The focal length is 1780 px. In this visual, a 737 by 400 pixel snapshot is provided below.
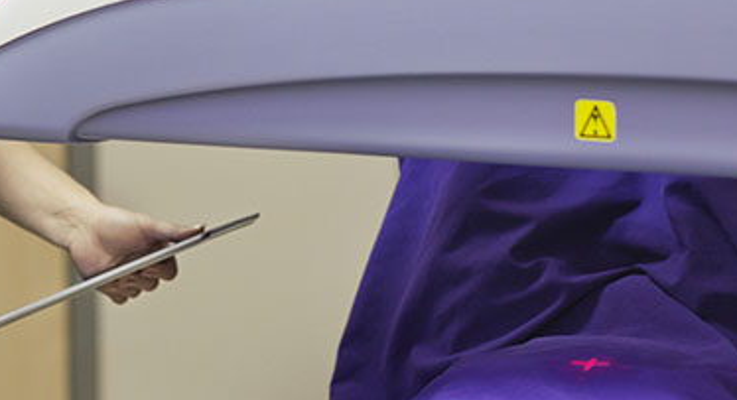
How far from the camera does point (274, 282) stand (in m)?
3.30

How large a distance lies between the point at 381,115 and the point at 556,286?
44cm

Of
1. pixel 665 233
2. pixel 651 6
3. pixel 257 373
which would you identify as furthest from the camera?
pixel 257 373

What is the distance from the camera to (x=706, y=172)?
1.13 metres

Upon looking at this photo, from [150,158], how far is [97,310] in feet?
1.10

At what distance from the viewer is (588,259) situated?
161 centimetres

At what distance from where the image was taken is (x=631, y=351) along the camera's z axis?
4.67 ft

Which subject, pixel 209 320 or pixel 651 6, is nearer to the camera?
pixel 651 6

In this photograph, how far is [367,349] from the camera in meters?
1.60

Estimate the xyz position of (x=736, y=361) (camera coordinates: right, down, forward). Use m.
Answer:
(0.29, 0.13, 1.42)

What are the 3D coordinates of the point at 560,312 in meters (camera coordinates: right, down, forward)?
(0.17, 0.10, 1.54)

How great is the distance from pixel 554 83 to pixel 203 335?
232 centimetres

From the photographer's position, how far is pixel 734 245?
1.54 metres

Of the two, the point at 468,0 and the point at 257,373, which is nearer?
the point at 468,0

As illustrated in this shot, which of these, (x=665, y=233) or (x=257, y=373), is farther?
(x=257, y=373)

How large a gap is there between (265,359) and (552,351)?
1.95m

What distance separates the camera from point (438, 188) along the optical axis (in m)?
1.64

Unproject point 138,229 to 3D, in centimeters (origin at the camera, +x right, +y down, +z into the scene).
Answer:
(-20, 3, 157)

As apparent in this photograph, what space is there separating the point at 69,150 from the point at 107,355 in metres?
0.42

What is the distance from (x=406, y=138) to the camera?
1163mm

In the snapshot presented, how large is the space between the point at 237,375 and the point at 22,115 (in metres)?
2.16

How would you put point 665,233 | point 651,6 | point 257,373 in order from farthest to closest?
1. point 257,373
2. point 665,233
3. point 651,6

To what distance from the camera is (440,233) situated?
1.59 m
